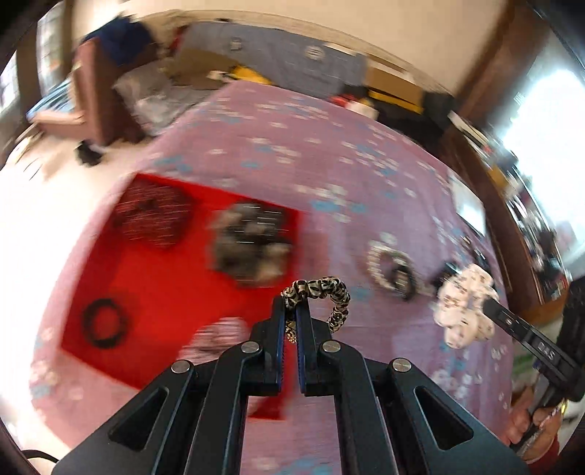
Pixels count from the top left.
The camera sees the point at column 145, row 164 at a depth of 28 centimetres.
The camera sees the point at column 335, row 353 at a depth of 7 centimetres.
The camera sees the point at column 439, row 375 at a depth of 24 centimetres.
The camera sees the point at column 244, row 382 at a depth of 6 centimetres.
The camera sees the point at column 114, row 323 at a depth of 17 centimetres.
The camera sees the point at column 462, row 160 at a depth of 84 centimetres.
